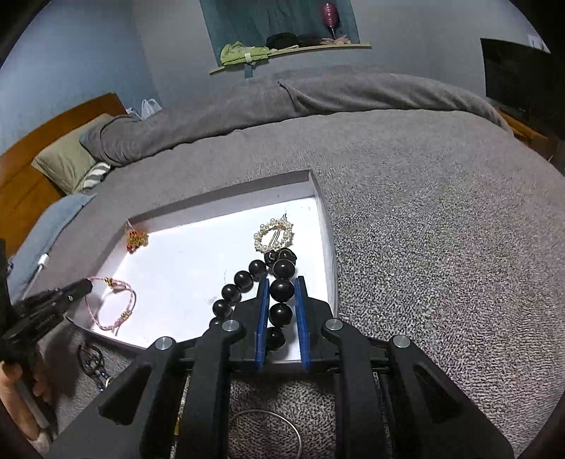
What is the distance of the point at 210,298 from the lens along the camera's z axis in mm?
174

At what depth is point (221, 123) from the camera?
2.069ft

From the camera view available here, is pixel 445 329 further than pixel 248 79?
No

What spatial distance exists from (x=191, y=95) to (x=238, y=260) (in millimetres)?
2385

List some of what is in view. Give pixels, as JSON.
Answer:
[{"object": "black bead bracelet", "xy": [281, 287]}, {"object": "pearl ring brooch", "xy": [273, 237]}]

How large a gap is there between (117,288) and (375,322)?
0.932 feet

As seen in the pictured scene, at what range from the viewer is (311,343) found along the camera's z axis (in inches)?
2.73

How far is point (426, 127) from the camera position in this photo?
35.8cm

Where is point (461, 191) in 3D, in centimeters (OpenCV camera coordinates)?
(21.4, -4.7, 18.9)

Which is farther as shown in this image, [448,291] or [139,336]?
[139,336]

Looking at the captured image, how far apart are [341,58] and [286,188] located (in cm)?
215.3

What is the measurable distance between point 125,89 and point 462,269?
2354mm

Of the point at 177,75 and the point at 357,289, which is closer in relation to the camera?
the point at 357,289

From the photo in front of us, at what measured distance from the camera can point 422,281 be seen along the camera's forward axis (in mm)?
133

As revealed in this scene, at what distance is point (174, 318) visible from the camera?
0.17 meters

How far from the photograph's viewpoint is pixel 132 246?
0.27 m

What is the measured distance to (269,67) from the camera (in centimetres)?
167.7

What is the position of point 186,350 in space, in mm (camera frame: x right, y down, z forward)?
(-35, 44, 67)
